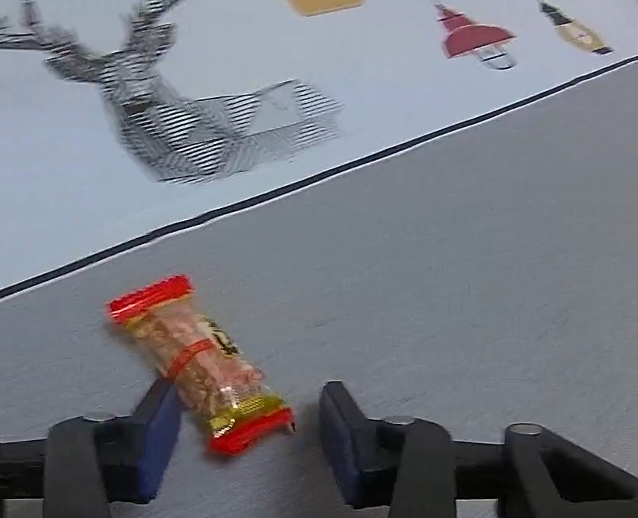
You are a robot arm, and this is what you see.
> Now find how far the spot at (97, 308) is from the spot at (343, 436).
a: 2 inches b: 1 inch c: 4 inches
c
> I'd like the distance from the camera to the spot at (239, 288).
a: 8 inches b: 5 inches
a
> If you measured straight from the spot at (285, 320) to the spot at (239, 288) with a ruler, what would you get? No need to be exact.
1 inch
